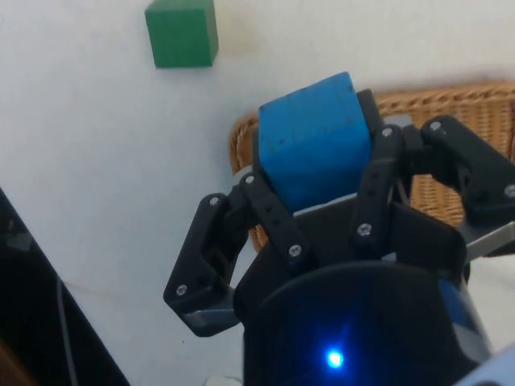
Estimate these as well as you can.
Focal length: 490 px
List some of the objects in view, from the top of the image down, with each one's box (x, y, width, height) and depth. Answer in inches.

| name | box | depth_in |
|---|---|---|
| green cube | [145, 0, 73, 68] | 16.0 |
| wicker basket | [229, 82, 286, 168] | 18.3 |

